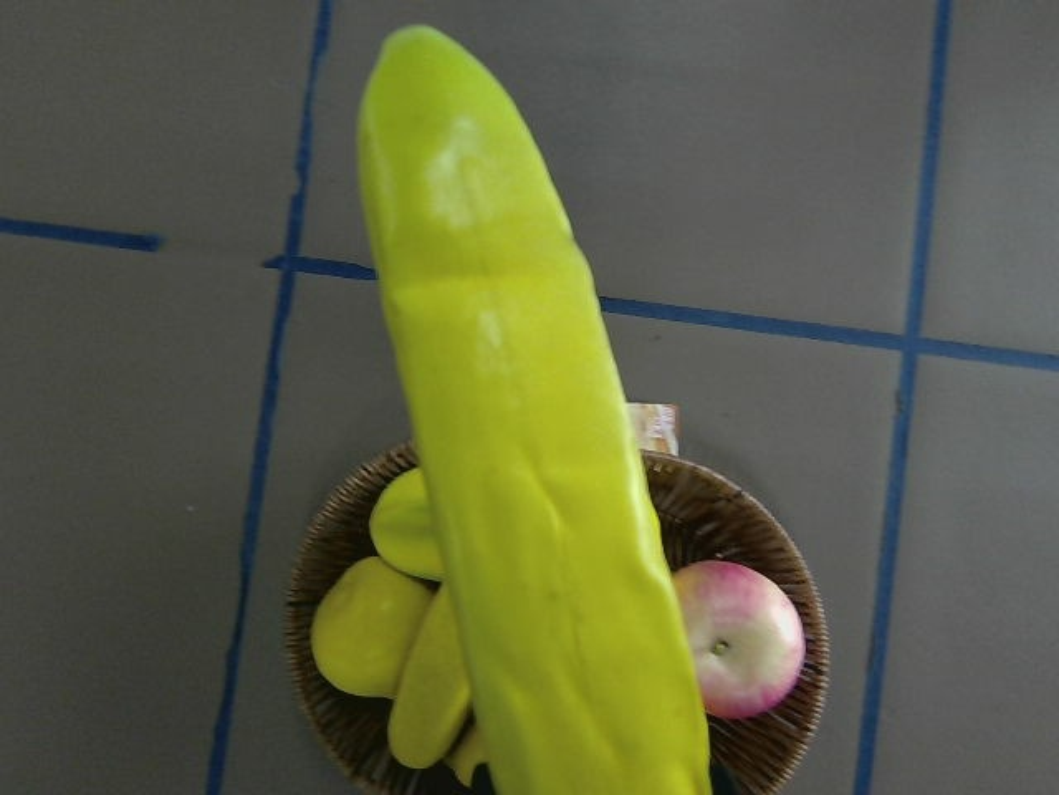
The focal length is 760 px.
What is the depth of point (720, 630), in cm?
40.5
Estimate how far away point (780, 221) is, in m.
0.49
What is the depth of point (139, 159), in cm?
51.2
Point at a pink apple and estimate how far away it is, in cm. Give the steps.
Location: (740, 621)
Endpoints: (727, 562), (764, 711)
Apparent size = √((764 − 727)² + (711 − 562)²) = 154 px
Real size ≈ 7.9 cm
Depth = focal length × real size ÷ apparent size = 760 × 7.9 ÷ 154 = 39.0 cm
